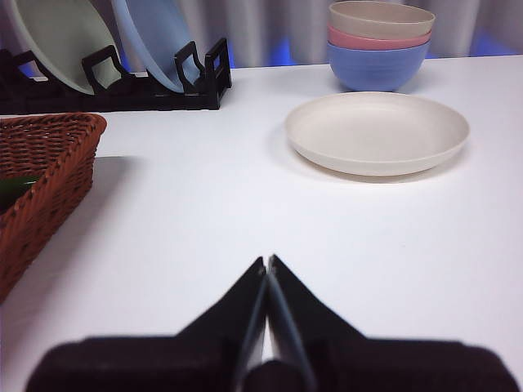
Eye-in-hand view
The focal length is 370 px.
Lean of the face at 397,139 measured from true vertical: 87°
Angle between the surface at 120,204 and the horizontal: 0°
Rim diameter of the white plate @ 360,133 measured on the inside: 19.1 centimeters
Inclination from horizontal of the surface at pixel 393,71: 69°
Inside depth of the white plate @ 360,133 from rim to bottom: 2.6 centimeters
